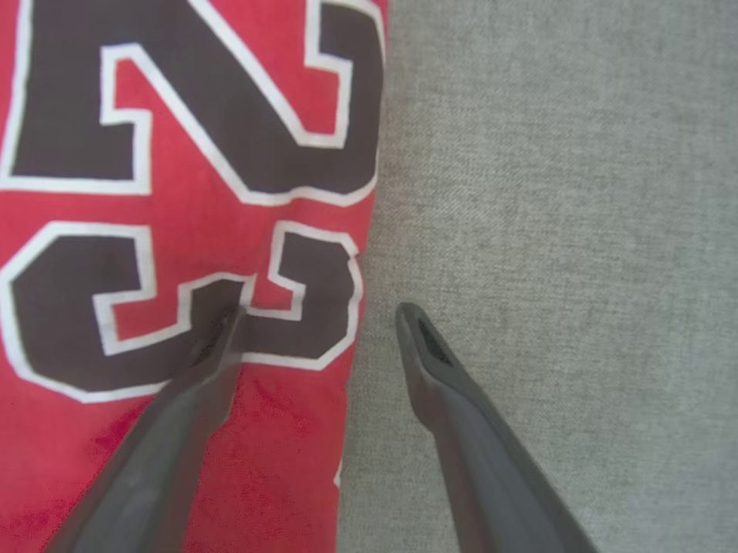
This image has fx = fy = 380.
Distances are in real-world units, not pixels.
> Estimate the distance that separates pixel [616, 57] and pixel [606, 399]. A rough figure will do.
0.10 meters
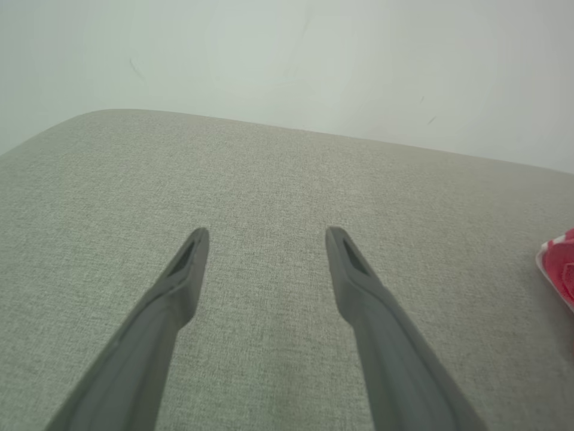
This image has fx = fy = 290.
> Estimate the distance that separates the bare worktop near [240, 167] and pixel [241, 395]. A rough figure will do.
0.21 meters
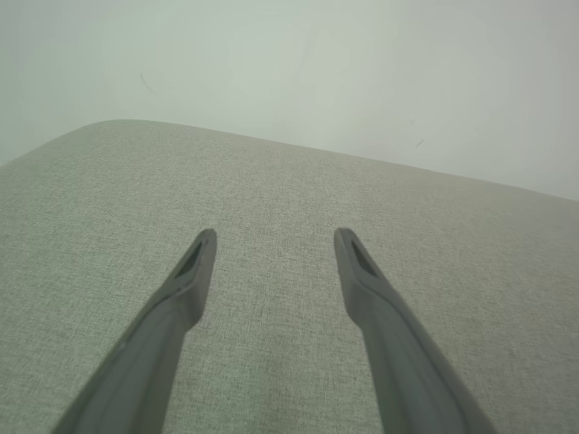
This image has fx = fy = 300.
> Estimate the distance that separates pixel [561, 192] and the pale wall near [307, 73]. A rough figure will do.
0.64 meters
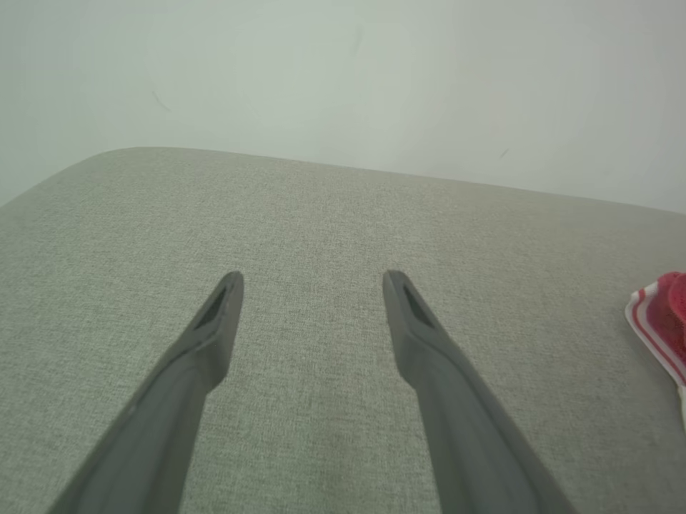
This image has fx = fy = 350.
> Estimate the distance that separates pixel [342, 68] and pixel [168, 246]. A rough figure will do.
0.42 meters
